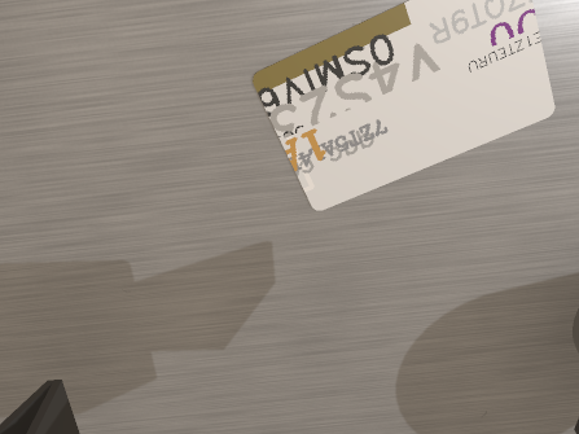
1. Ignoring left-right and up-down, how far ahead of the fingers along the tool axis is the card at (411, 86)?
A. 95mm
B. 59mm
C. 154mm
A. 95mm
2. Side offset from my fingertips to the card at (411, 86)?
A. left by 33mm
B. right by 33mm
B. right by 33mm
3. Need the left-right offset of the spot at (415, 100) wrt the fingertips.
A. right by 35mm
B. left by 35mm
A. right by 35mm
4. Looking through the gripper camera, what's the vertical distance between the gripper's aim line and the card at (411, 86)?
A. down by 35mm
B. up by 35mm
B. up by 35mm
